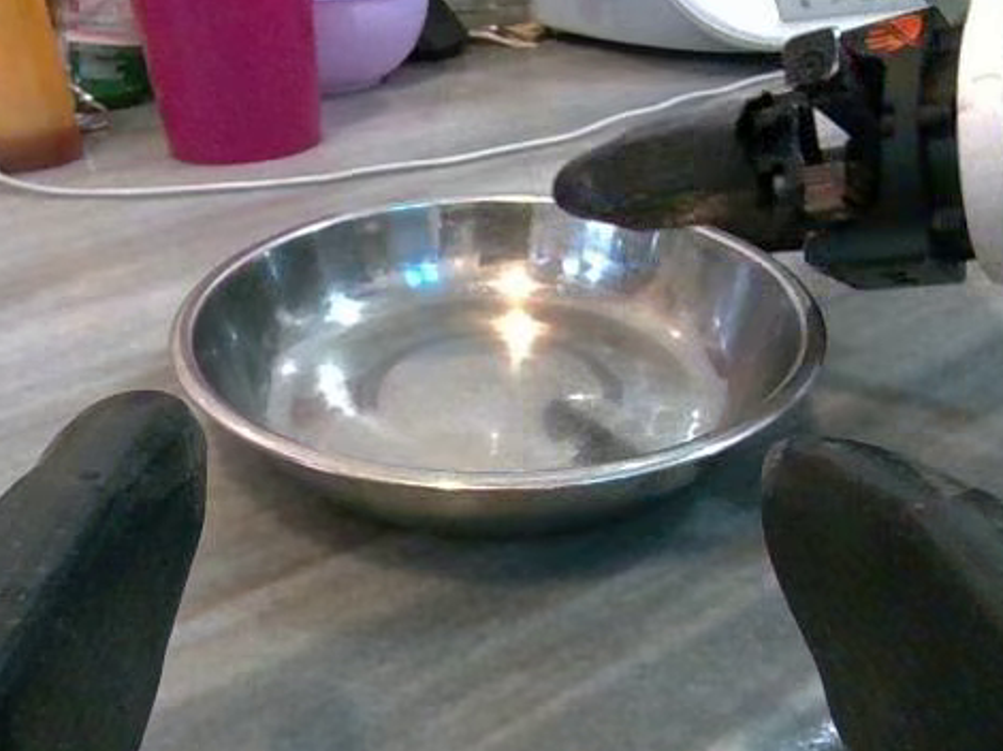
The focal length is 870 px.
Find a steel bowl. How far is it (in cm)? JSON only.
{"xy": [502, 365], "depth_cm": 23.9}
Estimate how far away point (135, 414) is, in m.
0.089
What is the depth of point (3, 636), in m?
0.060
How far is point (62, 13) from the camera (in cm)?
52.1
